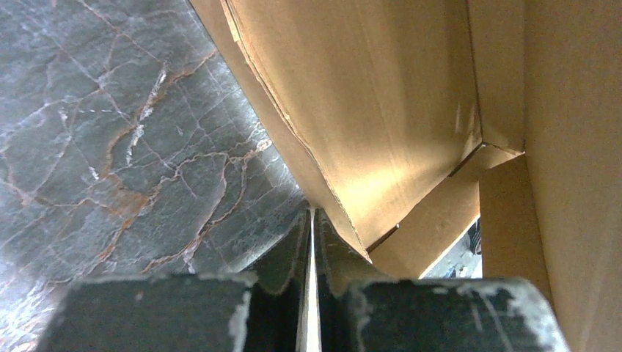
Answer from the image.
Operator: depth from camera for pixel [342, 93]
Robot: 14.8 cm.
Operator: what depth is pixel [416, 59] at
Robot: 17.0 cm.
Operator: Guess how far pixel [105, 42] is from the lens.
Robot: 8.6 cm.
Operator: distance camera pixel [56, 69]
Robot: 8.0 cm.
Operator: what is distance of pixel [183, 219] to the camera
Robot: 11.0 cm.
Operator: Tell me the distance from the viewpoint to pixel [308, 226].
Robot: 12.0 cm.
